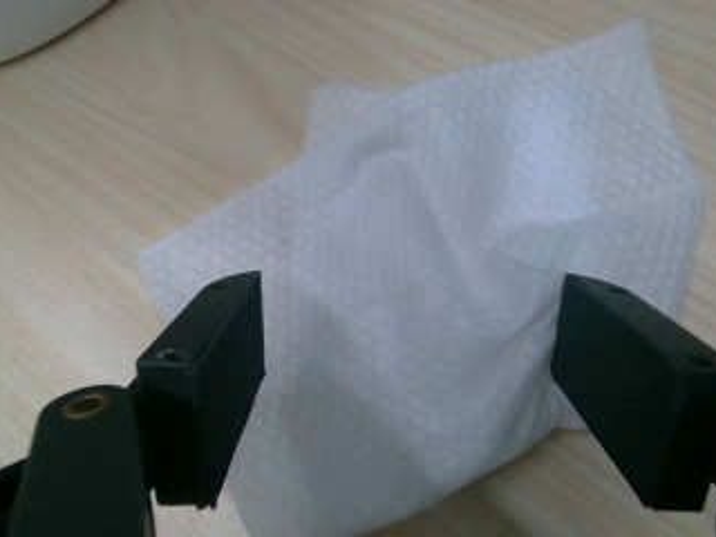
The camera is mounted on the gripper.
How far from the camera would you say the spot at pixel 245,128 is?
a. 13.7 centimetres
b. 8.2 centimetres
a.

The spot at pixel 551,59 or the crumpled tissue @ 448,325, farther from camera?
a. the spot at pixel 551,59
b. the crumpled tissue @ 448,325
a.

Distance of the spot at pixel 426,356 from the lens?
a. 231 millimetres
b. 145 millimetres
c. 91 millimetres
c.

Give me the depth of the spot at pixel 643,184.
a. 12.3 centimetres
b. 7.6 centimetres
a.

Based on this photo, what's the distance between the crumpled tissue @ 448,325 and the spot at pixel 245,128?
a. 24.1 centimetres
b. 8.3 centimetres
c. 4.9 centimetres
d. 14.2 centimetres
b.

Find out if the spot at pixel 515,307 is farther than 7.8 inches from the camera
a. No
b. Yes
a.

